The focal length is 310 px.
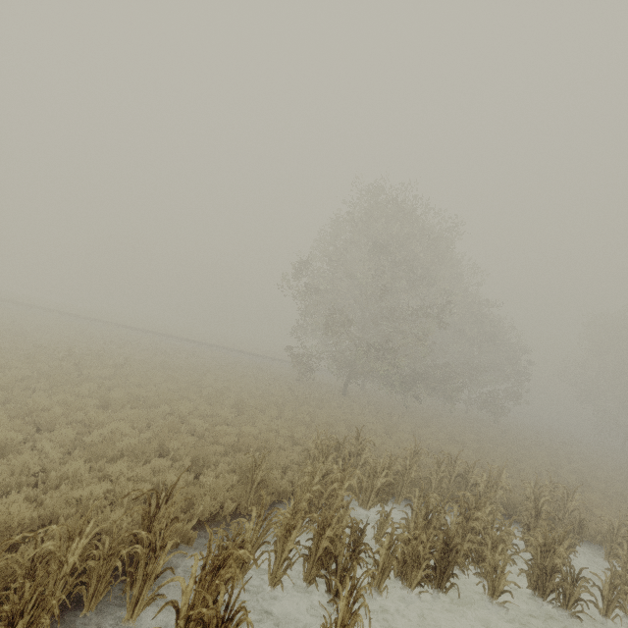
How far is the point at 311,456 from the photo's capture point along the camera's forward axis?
9820mm

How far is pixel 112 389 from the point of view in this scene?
45.9 feet

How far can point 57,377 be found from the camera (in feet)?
39.5

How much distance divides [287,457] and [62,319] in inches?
1118

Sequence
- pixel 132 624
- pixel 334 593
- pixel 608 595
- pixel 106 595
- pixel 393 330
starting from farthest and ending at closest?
pixel 393 330 → pixel 608 595 → pixel 334 593 → pixel 106 595 → pixel 132 624

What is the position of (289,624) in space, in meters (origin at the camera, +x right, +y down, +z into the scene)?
(-0.42, 5.37, 5.43)

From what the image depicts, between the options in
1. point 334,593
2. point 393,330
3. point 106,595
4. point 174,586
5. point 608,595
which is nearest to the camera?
point 106,595

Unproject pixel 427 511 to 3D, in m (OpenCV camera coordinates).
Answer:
(2.90, 5.05, 8.02)

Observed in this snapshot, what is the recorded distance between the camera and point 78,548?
14.1 ft

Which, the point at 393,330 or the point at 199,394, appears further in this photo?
the point at 393,330

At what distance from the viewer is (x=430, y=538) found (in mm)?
7070

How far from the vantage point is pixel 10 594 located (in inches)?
134

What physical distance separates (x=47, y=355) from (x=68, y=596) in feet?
45.9

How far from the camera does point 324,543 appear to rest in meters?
6.16

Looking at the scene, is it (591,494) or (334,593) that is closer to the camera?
(334,593)

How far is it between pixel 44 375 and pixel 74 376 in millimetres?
993

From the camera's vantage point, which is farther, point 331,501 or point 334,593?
point 331,501

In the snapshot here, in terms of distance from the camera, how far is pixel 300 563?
6.86 metres

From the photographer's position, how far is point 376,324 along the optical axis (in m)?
24.1

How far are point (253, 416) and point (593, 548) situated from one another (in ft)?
43.9

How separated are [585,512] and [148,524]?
52.5 feet
